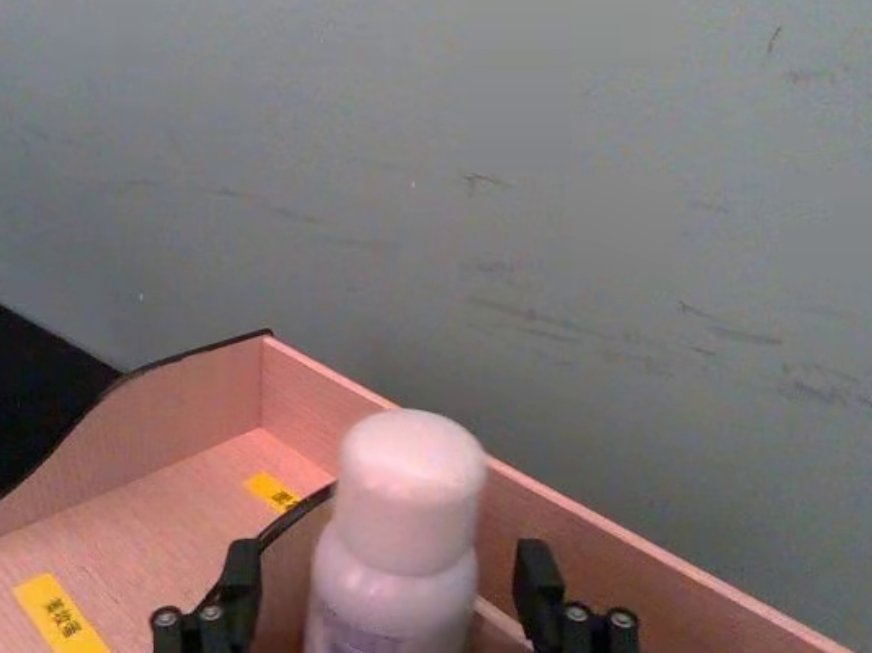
Along the viewing direction, how far away is the rounded white cap at <412, 477>?
[a] 14.2 cm [b] 28.6 cm
-> a
Across, is the rounded white cap at <412, 477> bigger than 2.1 cm?
[a] No [b] Yes
-> b
